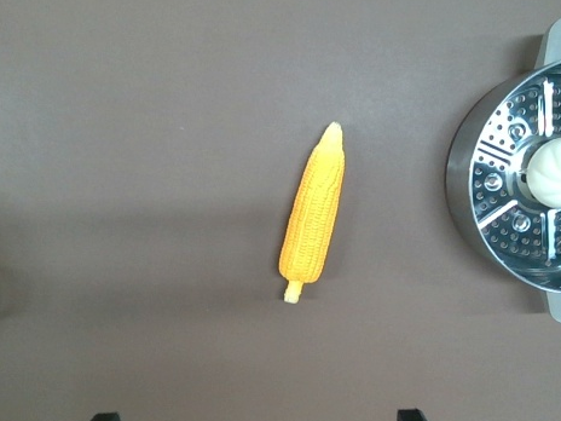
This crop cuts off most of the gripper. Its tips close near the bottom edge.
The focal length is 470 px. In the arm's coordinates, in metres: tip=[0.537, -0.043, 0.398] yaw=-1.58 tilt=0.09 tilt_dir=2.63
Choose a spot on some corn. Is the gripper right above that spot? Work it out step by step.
Corn: pixel (314, 212)
Going straight down, the gripper lands at: (292, 238)
Error right in the image ≈ 0.025 m
Error up in the image ≈ 0.030 m
Image right, in the arm's axes = (cos(yaw), sin(yaw)) = (cos(-1.58), sin(-1.58)) = (-0.009, -1.000)
Image up, in the arm's axes = (-sin(yaw), cos(yaw)) = (1.000, -0.009)
Move = error right × image right + error up × image up = 0.025 × (-0.009, -1.000) + 0.030 × (1.000, -0.009) = (0.030, -0.025) m
Goal = tip + move = (0.537, -0.043) + (0.030, -0.025) = (0.567, -0.068) m
Length of the move = √(0.030² + (-0.025)²) = 0.039 m
Lined up (within 0.02 m)? 0.039 ≥ 0.02, so no
